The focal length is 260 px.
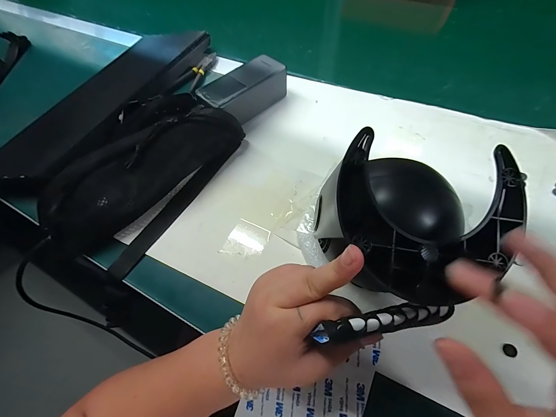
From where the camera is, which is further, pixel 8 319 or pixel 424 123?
pixel 8 319

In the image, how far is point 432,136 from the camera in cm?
34.9

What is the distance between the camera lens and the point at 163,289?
0.287 m

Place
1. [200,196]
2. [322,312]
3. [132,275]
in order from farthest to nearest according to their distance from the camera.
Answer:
[200,196] > [132,275] > [322,312]

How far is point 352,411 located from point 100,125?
0.449 meters

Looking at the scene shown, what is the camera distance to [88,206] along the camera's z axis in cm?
29.7

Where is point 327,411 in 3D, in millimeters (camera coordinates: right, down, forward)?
(42, 174, 223)

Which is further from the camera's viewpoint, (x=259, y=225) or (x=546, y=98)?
(x=546, y=98)

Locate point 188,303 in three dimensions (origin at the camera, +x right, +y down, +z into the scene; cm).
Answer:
(-9.6, 10.2, 27.9)

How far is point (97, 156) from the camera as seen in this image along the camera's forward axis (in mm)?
306

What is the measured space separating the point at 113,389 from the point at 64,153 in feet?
0.957

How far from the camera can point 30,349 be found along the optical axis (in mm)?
1460

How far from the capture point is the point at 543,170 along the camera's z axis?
1.018 feet

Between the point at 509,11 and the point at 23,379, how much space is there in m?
2.543

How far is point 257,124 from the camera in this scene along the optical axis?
38.5 centimetres

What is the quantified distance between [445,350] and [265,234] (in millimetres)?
203

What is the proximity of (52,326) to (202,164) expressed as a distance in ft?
5.837

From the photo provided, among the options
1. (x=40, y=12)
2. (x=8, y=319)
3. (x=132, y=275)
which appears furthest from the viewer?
(x=8, y=319)

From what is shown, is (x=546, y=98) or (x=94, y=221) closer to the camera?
(x=94, y=221)

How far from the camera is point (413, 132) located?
357 millimetres

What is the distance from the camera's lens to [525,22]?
20.02 inches

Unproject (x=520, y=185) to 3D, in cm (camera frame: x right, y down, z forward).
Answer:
(15.2, -1.5, 16.4)

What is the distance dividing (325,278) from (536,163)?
337 millimetres
